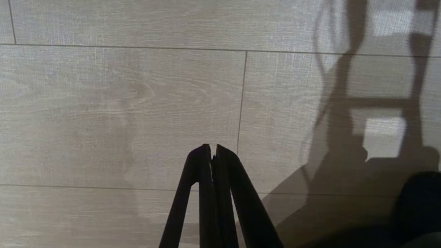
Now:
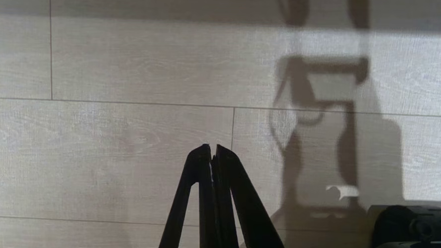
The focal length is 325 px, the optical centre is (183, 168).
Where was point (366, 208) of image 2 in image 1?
[394, 172]
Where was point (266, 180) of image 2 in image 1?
[282, 140]
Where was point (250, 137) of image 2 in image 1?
[265, 89]
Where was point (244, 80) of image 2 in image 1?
[261, 14]
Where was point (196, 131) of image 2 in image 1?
[198, 82]
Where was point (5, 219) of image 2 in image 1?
out of view
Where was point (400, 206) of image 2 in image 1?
[439, 175]
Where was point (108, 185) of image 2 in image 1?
[96, 148]
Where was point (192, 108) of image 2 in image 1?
[194, 52]
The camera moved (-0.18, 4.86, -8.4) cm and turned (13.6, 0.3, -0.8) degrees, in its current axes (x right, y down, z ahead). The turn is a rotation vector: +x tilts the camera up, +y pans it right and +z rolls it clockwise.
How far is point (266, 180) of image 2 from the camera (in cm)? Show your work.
Same point in image 1: (282, 140)
Lens distortion: small
With the camera's turn undone = (282, 140) rotated by (-13.6, -0.3, 0.8) degrees = (281, 219)
Shift in y = 219 − 180 = 39 px
Pixels from centre = 219 − 168 = 51 px
Depth = (focal length × move down − pixels from centre × move ahead) / shift = (325 × 4.86 − 51 × (-8.4)) / 39 = (1579.5 − (-428.4)) / 39 = 2007.9 / 39 = 51.5 cm
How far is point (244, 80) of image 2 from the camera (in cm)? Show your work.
Same point in image 1: (261, 14)
Lens distortion: small
With the camera's turn undone = (261, 14) rotated by (-13.6, -0.3, 0.8) degrees = (255, 101)
Shift in y = 101 − 80 = 21 px
Pixels from centre = 101 − 168 = -67 px
Depth = (focal length × move down − pixels from centre × move ahead) / shift = (325 × 4.86 − (-67) × (-8.4)) / 21 = (1579.5 − 562.8) / 21 = 1016.7 / 21 = 48.4 cm
